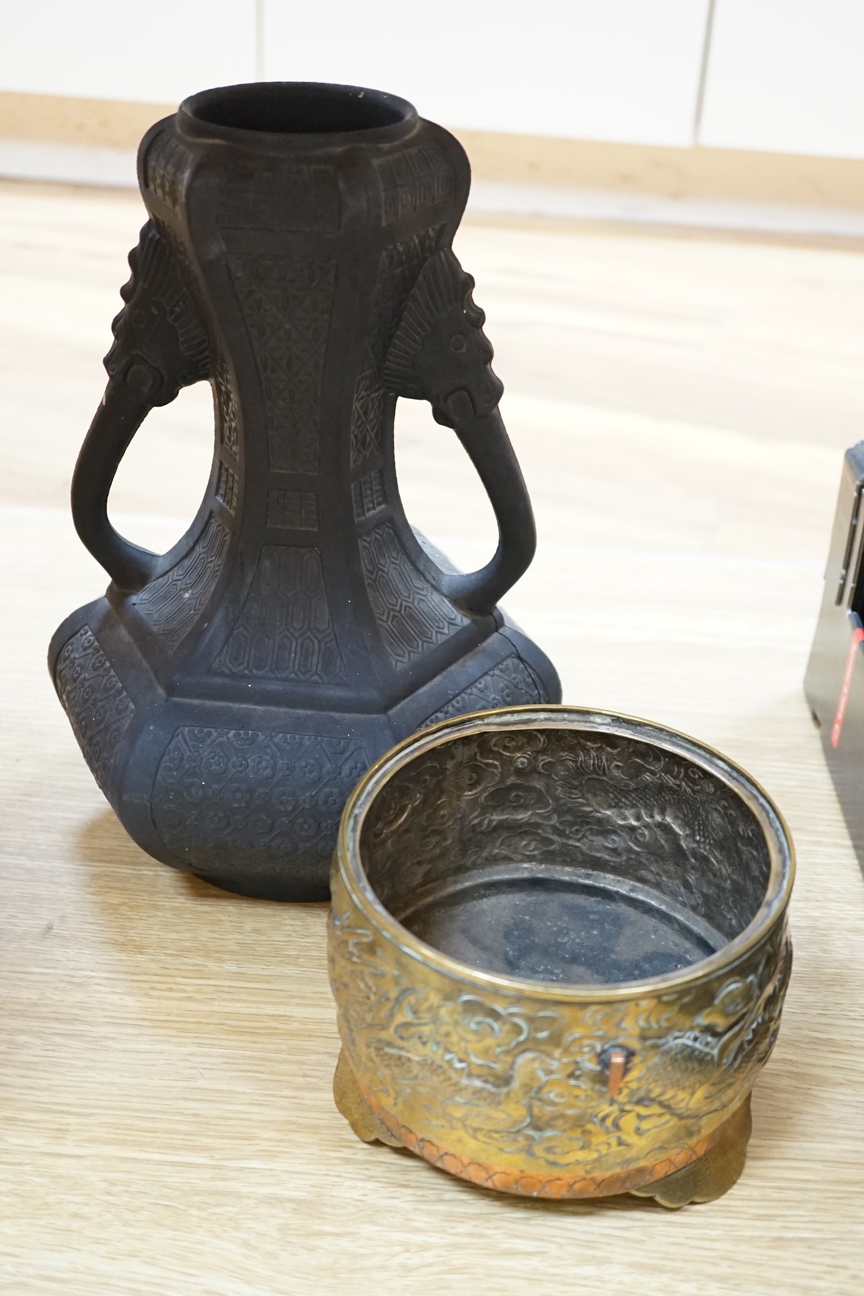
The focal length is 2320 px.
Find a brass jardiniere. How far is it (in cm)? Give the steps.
Location: (558, 955)
Endpoints: (508, 710), (609, 1193)
Apparent size = sqrt((609 - 508)^2 + (1193 - 710)^2) = 493 px
True size ≈ 19.1 cm
Distance from the camera = focal length * true size / apparent size = 2320 * 19.1 / 493 = 89.9 cm
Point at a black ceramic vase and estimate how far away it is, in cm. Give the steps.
Location: (289, 485)
Endpoints: (250, 893), (328, 90)
Apparent size = sqrt((328 - 250)^2 + (893 - 90)^2) = 807 px
True size ≈ 34.7 cm
Distance from the camera = focal length * true size / apparent size = 2320 * 34.7 / 807 = 99.8 cm
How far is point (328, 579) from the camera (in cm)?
100.2
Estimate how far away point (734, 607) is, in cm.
132.3
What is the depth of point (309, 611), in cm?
100.2
